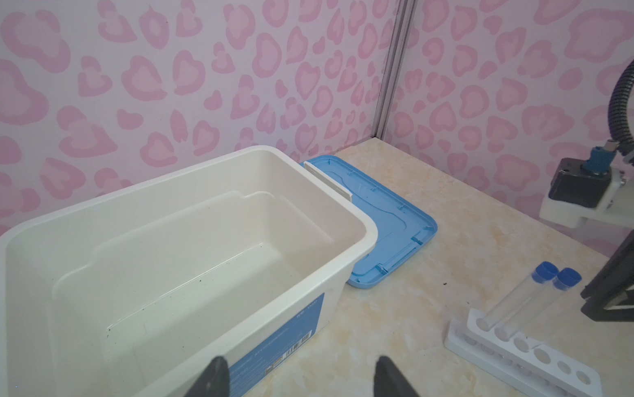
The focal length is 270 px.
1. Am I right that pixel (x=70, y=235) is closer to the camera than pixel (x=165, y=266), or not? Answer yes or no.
Yes
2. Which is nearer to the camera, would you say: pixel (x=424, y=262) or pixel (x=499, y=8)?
Checking pixel (x=424, y=262) against pixel (x=499, y=8), the one with less depth is pixel (x=424, y=262).
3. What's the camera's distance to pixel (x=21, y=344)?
The image puts pixel (x=21, y=344) at a depth of 0.187 m.
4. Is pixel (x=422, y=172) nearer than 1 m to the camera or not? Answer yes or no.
Yes
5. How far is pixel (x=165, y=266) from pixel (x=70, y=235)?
Measured point to point, pixel (x=165, y=266) and pixel (x=70, y=235) are 0.121 m apart.
